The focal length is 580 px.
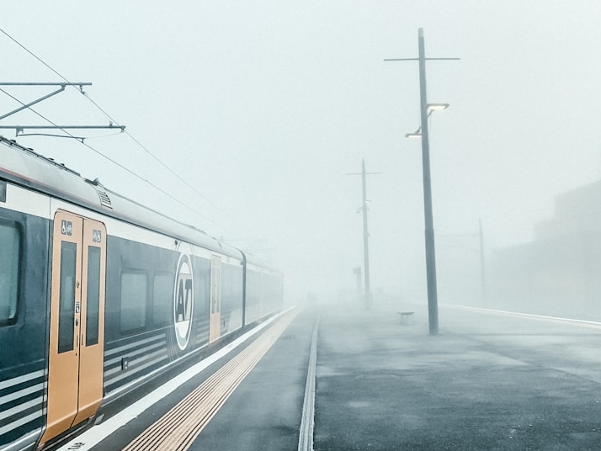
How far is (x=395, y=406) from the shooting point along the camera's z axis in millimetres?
8167

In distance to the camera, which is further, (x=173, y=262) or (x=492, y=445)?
(x=173, y=262)

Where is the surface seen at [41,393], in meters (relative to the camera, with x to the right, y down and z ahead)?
(-2.38, 1.55, 5.58)

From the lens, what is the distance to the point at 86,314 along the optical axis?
21.6 feet

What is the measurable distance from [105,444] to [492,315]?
2813 centimetres

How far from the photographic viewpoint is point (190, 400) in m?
9.05

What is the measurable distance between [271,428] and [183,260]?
5.06 meters

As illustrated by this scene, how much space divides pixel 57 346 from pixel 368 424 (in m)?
3.70

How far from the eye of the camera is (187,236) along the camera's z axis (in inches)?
466

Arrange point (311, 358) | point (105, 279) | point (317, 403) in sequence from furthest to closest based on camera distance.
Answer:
point (311, 358)
point (317, 403)
point (105, 279)

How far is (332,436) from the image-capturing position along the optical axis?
6.68m

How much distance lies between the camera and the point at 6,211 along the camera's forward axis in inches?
203

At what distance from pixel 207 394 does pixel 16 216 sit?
5.18 meters

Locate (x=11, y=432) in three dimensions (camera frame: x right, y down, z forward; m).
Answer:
(-2.39, 1.72, 5.04)

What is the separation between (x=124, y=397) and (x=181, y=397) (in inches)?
34.0

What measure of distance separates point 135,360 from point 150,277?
4.38 feet

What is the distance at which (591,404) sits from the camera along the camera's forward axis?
785 centimetres

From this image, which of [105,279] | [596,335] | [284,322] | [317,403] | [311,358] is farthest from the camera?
[284,322]

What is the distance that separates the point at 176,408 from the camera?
8.44 meters

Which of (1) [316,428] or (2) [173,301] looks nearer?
(1) [316,428]

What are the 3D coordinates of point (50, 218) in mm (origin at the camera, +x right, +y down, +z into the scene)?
(-2454, -71, 5922)

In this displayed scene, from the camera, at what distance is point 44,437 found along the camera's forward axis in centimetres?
567

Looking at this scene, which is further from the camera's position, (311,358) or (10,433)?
(311,358)
